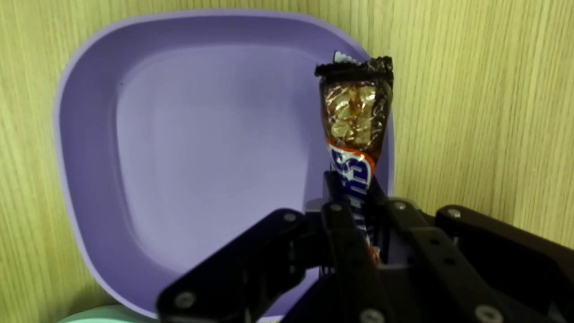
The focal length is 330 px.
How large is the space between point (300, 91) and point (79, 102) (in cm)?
12.4

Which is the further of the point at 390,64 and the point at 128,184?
the point at 128,184

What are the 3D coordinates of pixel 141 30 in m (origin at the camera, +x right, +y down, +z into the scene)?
(-0.077, -0.066, 0.169)

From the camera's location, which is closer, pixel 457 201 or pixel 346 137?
pixel 346 137

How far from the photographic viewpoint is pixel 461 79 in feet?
0.672

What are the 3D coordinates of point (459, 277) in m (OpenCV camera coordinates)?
(0.042, 0.029, 0.081)

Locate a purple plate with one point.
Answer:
(202, 143)

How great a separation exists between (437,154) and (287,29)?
0.126 metres

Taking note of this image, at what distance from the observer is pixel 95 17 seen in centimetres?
18.8

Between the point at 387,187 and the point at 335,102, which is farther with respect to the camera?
the point at 387,187

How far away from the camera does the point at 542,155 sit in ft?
0.722

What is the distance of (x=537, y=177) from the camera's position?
0.736 ft

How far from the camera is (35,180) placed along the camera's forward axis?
0.696ft

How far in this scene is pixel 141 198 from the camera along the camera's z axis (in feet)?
0.706

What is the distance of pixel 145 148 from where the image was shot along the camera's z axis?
20.7cm

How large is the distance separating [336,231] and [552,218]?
0.710ft

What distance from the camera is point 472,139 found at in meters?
0.216

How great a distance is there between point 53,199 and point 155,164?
0.074m
